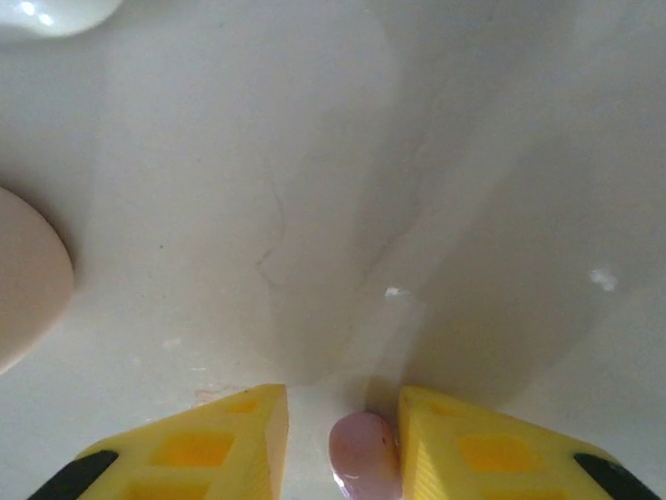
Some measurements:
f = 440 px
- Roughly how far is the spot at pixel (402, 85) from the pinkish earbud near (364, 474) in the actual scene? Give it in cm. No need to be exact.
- 7 centimetres
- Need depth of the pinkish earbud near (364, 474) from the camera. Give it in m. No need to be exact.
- 0.09 metres
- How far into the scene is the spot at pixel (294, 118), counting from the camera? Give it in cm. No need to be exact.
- 7 centimetres
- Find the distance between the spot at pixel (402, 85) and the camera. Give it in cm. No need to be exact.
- 6 centimetres
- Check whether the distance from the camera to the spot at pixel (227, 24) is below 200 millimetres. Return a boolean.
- true
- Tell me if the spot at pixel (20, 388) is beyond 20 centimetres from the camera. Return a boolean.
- false
